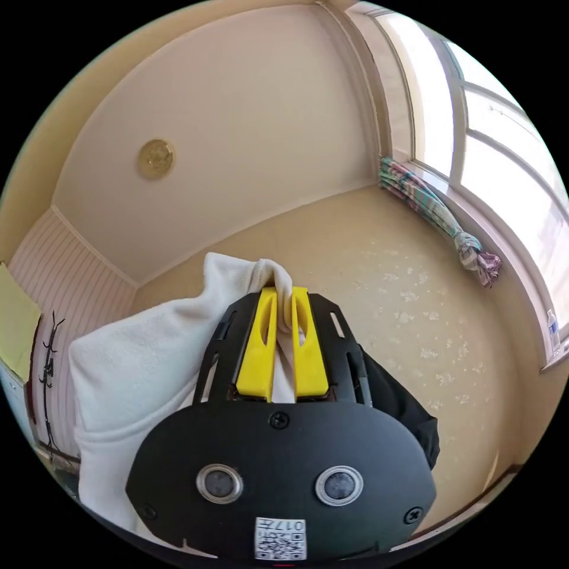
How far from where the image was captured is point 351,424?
43mm

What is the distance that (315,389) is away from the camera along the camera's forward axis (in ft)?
0.203

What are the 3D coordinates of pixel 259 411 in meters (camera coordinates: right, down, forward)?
(-0.009, 0.041, 0.048)

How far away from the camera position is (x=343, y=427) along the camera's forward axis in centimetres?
4.3

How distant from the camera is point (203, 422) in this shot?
43mm

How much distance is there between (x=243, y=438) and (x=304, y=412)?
2.2 cm

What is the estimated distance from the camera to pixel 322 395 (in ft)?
0.198

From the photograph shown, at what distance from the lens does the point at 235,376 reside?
0.065 m

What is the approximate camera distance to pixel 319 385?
6.3cm

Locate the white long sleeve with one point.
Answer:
(147, 361)

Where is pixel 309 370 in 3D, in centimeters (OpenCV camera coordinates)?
(1.0, 3.6, 6.9)

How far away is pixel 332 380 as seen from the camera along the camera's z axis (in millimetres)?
65
